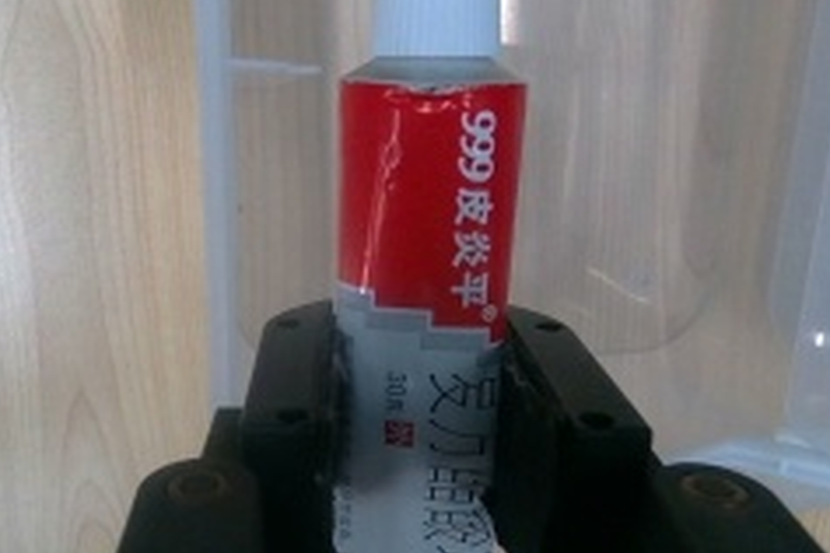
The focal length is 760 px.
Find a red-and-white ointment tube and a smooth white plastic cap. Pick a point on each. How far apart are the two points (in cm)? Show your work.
Red-and-white ointment tube: pixel (432, 99), depth ≈ 8.1 cm
Smooth white plastic cap: pixel (436, 12), depth ≈ 8.6 cm
Offset across the image ≈ 1.1 cm
Depth offset = 8.6 - 8.1 = 0.5 cm
Total distance = √(offset across the image² + depth offset²) = √(1.1² + 0.5²) = 1.2 cm
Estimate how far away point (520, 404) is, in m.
0.086
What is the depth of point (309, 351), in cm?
9.2
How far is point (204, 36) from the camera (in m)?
0.227
